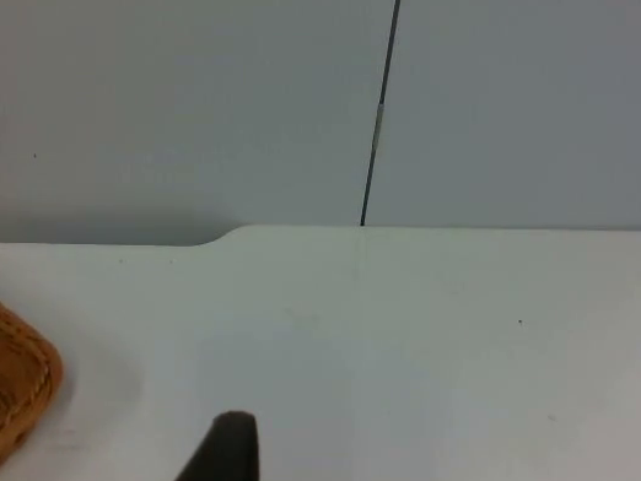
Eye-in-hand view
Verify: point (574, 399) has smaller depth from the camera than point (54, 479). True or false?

False

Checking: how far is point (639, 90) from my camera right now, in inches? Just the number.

25.0

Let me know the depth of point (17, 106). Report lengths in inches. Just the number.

24.2

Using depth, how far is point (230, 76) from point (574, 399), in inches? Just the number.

15.0

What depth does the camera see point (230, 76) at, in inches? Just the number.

23.7

